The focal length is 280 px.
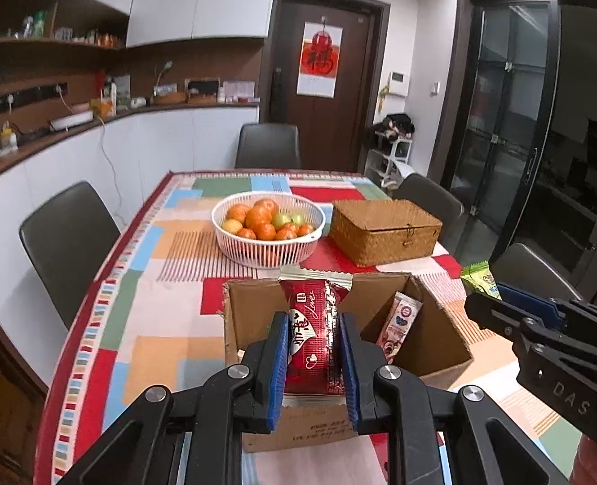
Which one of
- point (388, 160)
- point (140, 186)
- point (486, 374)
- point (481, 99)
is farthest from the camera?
point (388, 160)

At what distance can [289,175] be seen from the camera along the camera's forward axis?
1.108m

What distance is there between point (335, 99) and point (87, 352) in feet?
7.943

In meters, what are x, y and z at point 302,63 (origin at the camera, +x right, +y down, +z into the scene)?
(0.010, -1.492, 1.962)

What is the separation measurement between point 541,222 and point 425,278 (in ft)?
3.773

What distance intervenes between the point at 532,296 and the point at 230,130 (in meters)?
1.901

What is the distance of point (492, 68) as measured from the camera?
1153 millimetres

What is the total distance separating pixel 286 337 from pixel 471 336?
18.65 inches

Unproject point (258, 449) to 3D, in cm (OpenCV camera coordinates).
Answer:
(-4.7, 22.4, 23.7)

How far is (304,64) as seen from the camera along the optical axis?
1.967 m

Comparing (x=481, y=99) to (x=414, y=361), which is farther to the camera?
(x=481, y=99)

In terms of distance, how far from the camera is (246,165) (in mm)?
1575

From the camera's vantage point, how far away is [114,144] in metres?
1.274

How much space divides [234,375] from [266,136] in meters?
1.681

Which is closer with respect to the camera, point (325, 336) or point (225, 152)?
point (325, 336)

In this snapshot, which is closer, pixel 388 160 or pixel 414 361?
pixel 414 361

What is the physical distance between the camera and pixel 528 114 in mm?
969

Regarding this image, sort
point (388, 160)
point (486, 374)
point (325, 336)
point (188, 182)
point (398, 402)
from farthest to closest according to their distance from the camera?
point (388, 160)
point (188, 182)
point (486, 374)
point (325, 336)
point (398, 402)

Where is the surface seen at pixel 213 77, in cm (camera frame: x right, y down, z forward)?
(-65.2, -123.9, 173.4)

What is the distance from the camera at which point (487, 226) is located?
1.424 m

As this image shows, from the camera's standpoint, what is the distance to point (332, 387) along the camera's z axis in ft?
0.317

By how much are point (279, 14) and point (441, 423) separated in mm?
2528

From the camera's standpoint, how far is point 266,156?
159.7 centimetres
